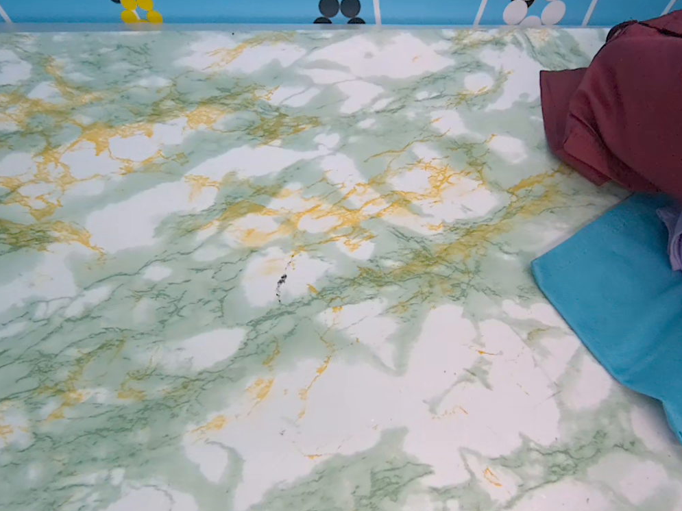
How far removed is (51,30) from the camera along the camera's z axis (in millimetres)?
446

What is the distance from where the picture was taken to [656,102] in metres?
0.291

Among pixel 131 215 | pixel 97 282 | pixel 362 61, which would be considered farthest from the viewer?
pixel 362 61

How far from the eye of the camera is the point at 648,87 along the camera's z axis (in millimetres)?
298

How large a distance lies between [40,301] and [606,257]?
1.289 ft

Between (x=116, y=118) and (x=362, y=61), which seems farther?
(x=362, y=61)

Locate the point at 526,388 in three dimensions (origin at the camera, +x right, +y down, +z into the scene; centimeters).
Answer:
(12.0, 8.0, 28.4)

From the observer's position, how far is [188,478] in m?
0.258

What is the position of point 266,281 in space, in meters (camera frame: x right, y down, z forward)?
(-0.050, 0.018, 0.320)

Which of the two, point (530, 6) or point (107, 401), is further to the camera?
point (530, 6)

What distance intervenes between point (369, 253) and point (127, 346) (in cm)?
17.0

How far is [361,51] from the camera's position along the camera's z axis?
0.438 m

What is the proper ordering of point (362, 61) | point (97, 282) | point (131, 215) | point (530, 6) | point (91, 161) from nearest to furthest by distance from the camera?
point (97, 282), point (131, 215), point (91, 161), point (362, 61), point (530, 6)

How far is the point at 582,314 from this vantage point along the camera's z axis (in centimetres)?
30.6

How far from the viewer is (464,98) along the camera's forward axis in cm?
41.1

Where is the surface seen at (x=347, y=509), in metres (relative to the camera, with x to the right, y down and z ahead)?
(0.005, 0.134, 0.250)

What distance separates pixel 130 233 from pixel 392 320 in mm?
196

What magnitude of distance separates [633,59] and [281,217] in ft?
0.864

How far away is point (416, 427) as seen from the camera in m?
0.272

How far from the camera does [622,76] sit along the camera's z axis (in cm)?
32.3

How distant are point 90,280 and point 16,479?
0.119 m

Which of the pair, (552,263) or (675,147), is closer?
(675,147)

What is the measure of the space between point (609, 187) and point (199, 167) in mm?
326
